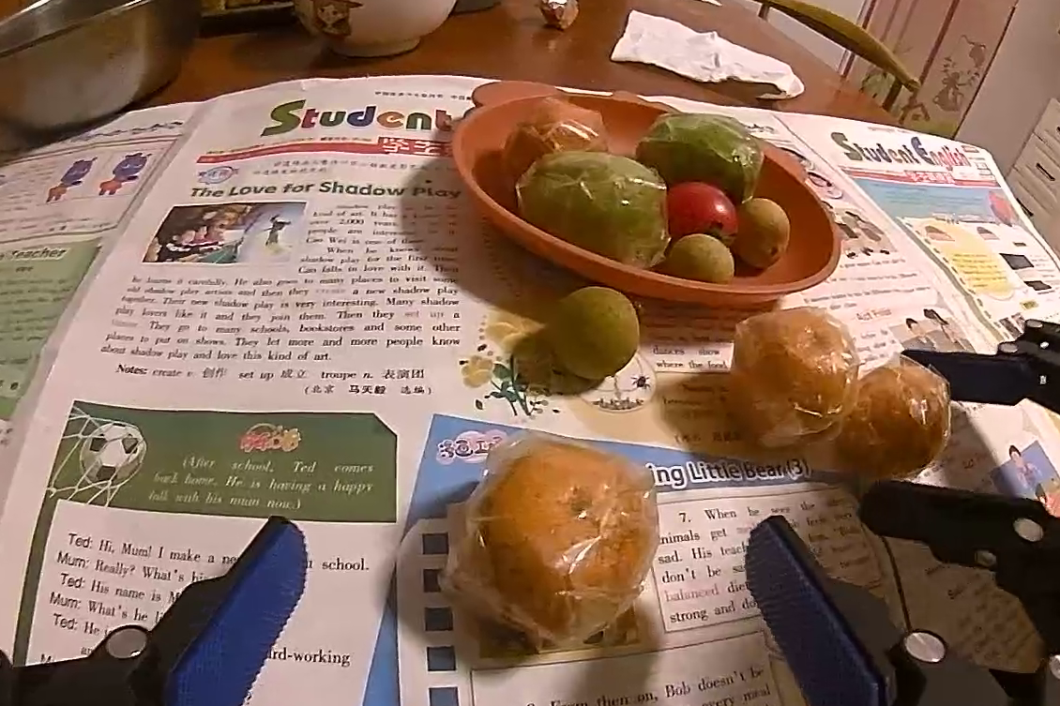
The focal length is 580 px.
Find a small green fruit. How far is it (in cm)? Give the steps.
Pixel: (594, 325)
Opposite edges: (552, 351), (636, 314)
Size in the image = sqrt((636 - 552)**2 + (351 - 314)**2) = 92 px
Real size ~ 2.6 cm
Depth = focal length * real size / size in the image = 580 * 2.6 / 92 = 16.4 cm
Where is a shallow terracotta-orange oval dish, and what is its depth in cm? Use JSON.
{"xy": [478, 139], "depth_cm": 22.0}
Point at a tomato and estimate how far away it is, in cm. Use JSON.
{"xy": [698, 206], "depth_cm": 19.9}
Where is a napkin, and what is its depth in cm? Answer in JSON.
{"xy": [656, 41], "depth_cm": 41.7}
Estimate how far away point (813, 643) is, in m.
0.077
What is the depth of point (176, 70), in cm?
27.4
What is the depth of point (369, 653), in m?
0.114
